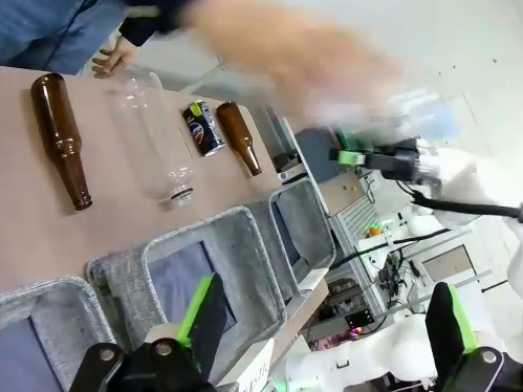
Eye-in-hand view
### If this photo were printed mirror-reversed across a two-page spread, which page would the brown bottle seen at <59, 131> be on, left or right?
right

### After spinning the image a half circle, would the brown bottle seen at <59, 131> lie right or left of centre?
right

